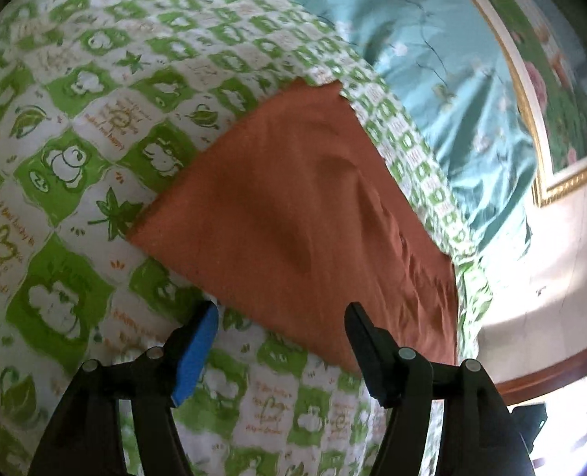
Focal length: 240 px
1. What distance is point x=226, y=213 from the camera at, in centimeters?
13.3
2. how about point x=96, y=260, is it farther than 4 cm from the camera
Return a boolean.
true
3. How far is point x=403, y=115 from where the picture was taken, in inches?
16.3
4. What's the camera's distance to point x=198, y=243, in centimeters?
11.6
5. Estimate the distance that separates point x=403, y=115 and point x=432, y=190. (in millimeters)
194
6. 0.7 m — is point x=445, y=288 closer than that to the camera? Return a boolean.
true
